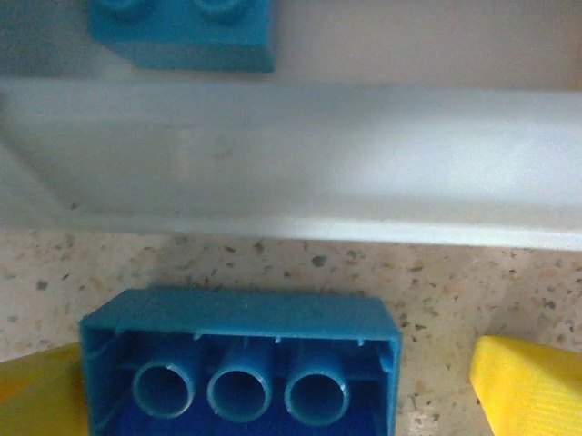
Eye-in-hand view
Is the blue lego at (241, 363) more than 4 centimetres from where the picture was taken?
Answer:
yep
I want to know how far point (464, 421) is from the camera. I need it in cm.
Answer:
The depth is 9.6 centimetres.
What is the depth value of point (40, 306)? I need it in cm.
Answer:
Close to 9.6 centimetres.
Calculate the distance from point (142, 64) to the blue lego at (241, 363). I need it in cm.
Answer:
~6.7 centimetres
